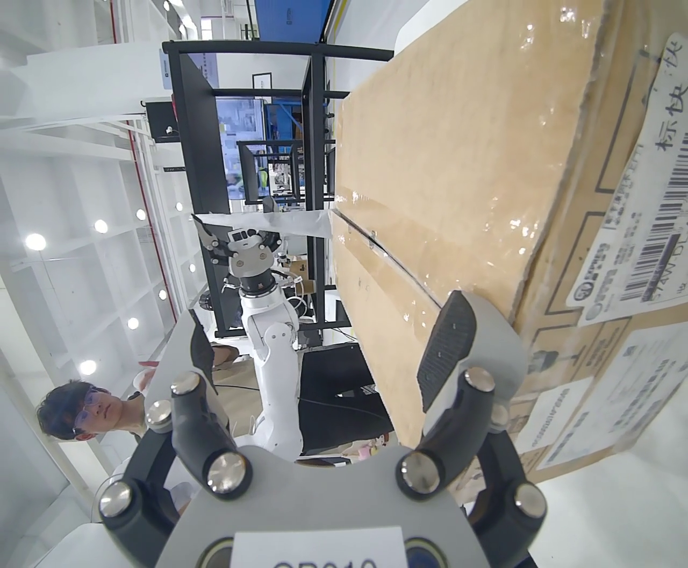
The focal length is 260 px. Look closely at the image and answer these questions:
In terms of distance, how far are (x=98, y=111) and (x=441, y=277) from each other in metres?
4.199

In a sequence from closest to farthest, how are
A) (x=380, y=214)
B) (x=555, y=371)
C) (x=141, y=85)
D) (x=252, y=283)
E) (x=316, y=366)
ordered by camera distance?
(x=555, y=371) → (x=380, y=214) → (x=252, y=283) → (x=316, y=366) → (x=141, y=85)

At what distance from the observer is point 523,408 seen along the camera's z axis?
108 mm

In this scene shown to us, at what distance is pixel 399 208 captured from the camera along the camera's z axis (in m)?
0.158

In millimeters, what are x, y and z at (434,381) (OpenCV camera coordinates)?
(31, 30, 80)

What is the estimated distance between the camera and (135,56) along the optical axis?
2.411 metres

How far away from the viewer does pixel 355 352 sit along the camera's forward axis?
39.34 inches

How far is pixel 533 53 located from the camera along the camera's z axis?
2.85 inches

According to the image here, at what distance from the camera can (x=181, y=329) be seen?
0.306ft

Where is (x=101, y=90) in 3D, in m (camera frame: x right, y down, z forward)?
(-2.548, -2.160, 2.550)

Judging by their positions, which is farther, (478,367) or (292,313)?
(292,313)

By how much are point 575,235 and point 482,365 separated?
0.171 feet

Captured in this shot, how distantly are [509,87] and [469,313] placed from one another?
8.3 cm

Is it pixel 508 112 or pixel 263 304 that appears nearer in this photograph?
pixel 508 112

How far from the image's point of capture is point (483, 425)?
0.064 metres

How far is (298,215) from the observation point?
0.404m

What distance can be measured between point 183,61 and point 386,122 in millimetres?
681

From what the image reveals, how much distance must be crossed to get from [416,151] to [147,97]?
3805 mm

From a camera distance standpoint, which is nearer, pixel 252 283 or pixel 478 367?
pixel 478 367

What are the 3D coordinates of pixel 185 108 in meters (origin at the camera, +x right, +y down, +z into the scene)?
(-0.355, -0.424, 0.585)

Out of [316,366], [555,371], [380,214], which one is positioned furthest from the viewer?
[316,366]

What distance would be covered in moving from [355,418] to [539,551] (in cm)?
64.1

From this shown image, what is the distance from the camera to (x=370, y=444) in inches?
49.78
